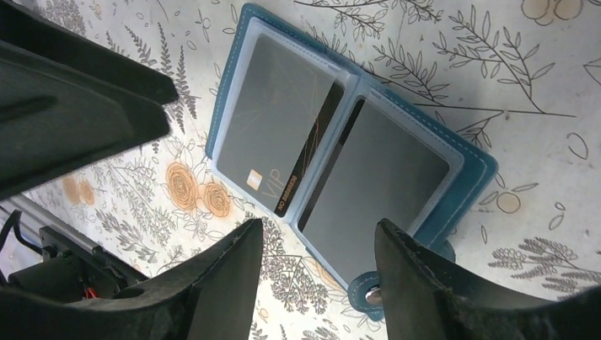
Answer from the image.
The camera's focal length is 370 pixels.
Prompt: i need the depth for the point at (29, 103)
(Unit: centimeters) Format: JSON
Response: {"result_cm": 12}

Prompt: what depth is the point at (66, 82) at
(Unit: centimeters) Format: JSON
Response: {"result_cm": 12}

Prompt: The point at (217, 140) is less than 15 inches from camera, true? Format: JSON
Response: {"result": true}

